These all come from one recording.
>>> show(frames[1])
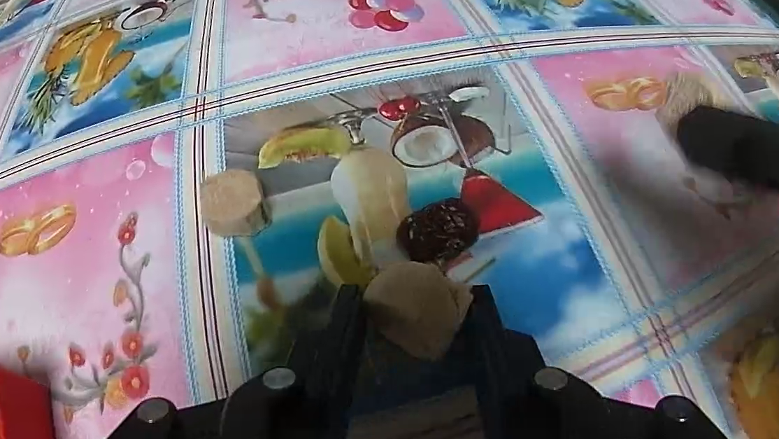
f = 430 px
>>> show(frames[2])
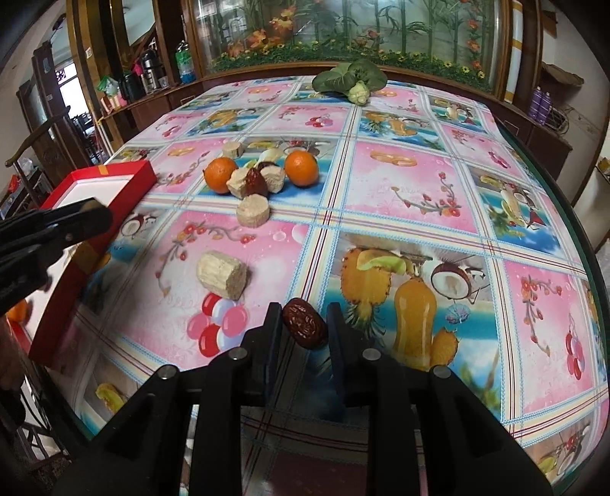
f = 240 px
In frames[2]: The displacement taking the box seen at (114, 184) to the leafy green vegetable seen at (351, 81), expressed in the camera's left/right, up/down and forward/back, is 35 cm right, 21 cm up and 9 cm forward.
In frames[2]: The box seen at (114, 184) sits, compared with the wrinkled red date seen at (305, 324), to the left in the photo.
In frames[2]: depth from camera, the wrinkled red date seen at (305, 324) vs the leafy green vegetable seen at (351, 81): closer
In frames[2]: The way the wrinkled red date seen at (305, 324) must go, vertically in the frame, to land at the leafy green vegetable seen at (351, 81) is up.
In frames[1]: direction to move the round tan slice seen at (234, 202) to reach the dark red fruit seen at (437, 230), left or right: right
